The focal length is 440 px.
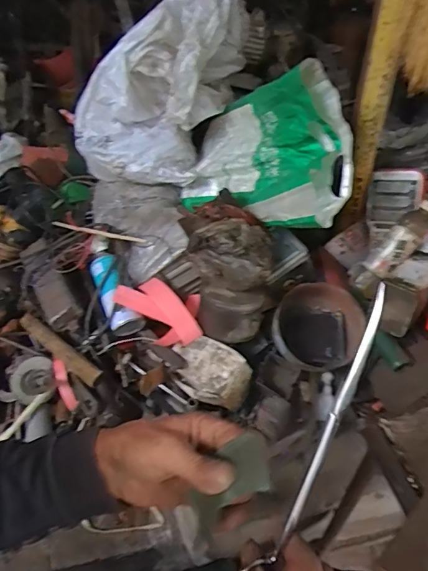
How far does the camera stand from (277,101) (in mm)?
825

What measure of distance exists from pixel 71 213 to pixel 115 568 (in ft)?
2.866

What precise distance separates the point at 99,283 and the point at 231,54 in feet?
1.906

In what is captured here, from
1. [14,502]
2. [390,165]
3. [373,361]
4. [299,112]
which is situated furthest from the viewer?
[390,165]

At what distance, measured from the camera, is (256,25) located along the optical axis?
1.267 m

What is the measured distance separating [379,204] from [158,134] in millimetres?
537

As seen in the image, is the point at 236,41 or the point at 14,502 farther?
the point at 236,41

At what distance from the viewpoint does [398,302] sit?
0.825m

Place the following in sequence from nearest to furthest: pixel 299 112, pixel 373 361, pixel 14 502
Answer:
pixel 14 502 < pixel 299 112 < pixel 373 361

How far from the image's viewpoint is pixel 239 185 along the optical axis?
961 mm

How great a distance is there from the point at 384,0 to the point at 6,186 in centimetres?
110.2

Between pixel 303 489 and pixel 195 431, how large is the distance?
0.101m

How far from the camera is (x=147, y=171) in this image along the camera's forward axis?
1041mm

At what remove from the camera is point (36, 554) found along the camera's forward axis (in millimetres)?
798

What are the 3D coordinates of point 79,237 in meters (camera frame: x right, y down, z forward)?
(-0.318, -0.114, 1.040)

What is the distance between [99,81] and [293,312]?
67.7cm

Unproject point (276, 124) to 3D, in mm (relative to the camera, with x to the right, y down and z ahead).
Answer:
(123, -318, 866)

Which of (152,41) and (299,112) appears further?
(152,41)

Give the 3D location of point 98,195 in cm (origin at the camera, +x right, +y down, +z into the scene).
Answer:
(-30.2, -23.6, 115.4)

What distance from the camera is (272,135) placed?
2.904 feet

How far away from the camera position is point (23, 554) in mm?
797

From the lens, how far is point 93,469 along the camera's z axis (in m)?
0.389

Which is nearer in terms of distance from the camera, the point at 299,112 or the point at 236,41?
the point at 299,112
